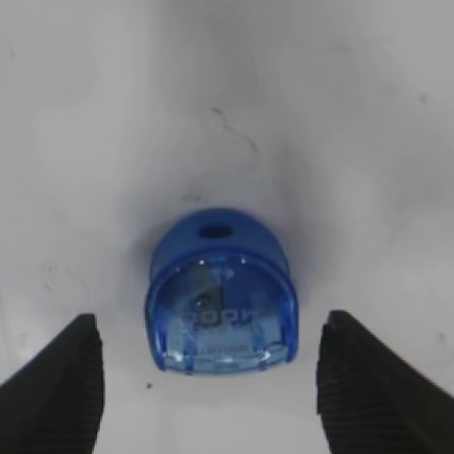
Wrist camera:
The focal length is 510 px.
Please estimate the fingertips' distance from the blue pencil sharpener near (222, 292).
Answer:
The gap is 1.3 cm.
